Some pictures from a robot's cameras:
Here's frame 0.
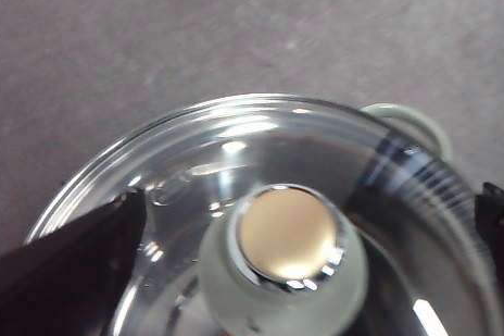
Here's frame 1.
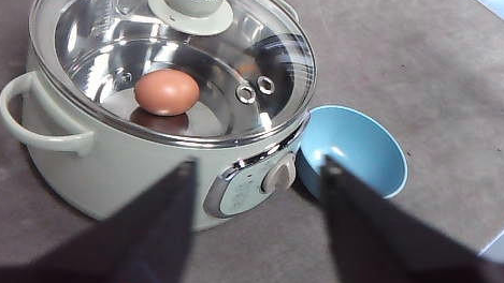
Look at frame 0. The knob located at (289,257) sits 67mm from the gripper's fingertips.
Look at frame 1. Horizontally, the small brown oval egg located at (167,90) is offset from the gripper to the left.
